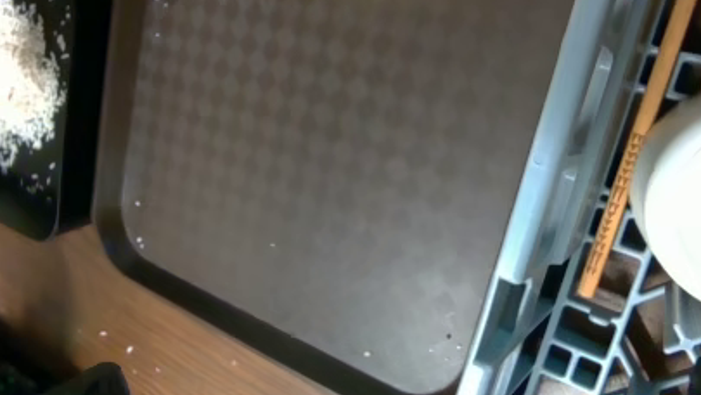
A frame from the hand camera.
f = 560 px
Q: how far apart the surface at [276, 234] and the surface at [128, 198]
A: Straight line: 13.2 cm.
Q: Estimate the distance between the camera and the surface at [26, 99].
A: Close to 45.7 cm.
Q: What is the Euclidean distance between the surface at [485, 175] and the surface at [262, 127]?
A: Around 14.2 cm, point to point.
